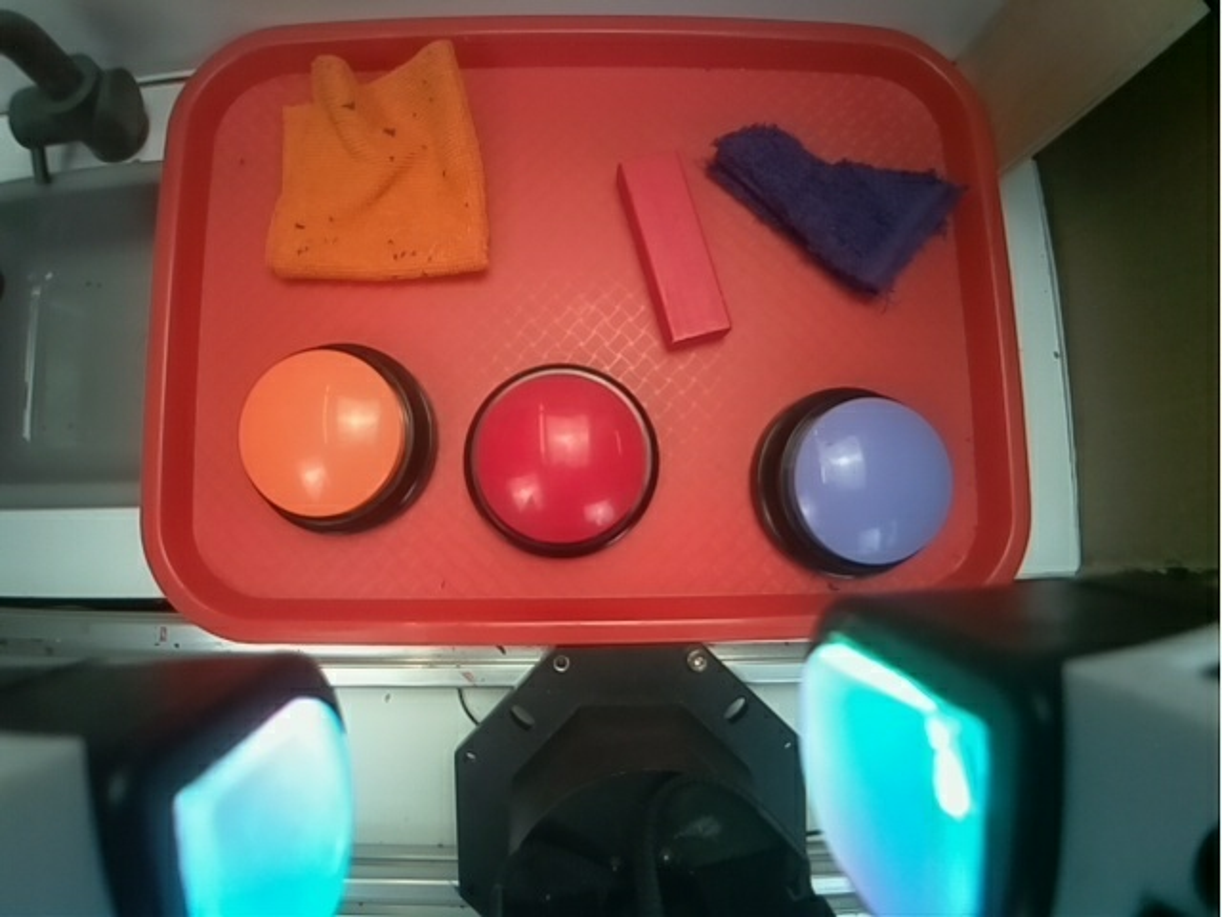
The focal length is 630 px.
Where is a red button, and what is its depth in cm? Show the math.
Position in the image: (566, 461)
Endpoints: (498, 390), (622, 530)
Size in pixels = sqrt((622 - 498)^2 + (530 - 390)^2) = 187 px
Actual size ≈ 8.0 cm
Distance from the camera = focal length * actual size / size in pixels = 630 * 8.0 / 187 = 27.0 cm
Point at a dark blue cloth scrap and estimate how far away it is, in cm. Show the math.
Position in the image: (841, 205)
Endpoints: (761, 124), (919, 250)
Size in pixels = sqrt((919 - 761)^2 + (250 - 124)^2) = 202 px
Actual size ≈ 9.7 cm
Distance from the camera = focal length * actual size / size in pixels = 630 * 9.7 / 202 = 30.3 cm
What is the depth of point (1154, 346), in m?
0.256
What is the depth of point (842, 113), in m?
0.314
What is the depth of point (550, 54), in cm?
30.5
